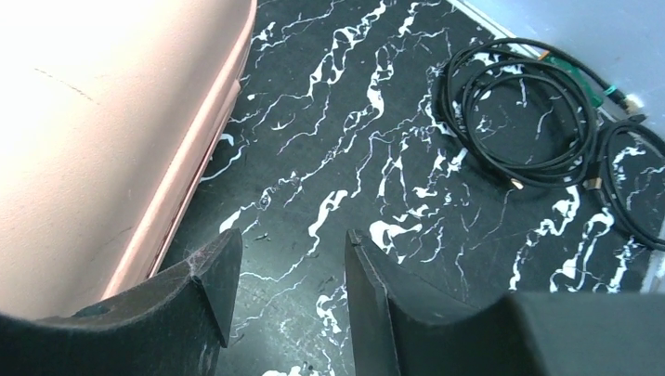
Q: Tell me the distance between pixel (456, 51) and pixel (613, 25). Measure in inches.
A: About 6.4 inches, straight-line.
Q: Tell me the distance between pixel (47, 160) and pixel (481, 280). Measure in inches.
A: About 13.3 inches, straight-line.
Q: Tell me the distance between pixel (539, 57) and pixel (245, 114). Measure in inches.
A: About 13.5 inches, straight-line.
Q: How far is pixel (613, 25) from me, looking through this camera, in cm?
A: Roughly 43.7 centimeters from the viewpoint.
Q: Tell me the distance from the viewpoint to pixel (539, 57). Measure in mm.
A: Looks like 471 millimeters.
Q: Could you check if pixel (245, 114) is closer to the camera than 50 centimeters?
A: Yes.
